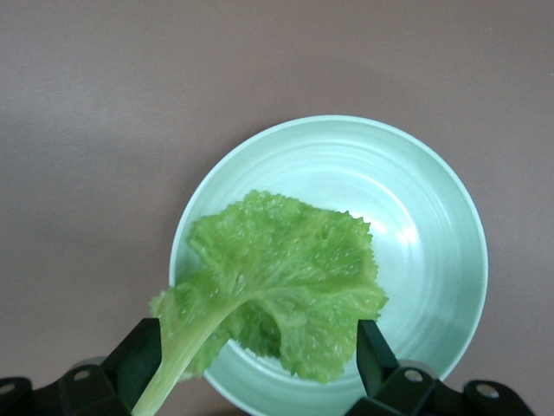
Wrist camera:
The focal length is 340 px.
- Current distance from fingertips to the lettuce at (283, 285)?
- About 0.049 m.
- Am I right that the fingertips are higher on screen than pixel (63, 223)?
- No.
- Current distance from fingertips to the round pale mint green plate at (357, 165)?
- About 0.124 m.
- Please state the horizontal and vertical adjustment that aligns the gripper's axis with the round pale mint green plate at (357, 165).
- Right 0.061 m, then up 0.088 m.
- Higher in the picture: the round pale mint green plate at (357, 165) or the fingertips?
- The round pale mint green plate at (357, 165).
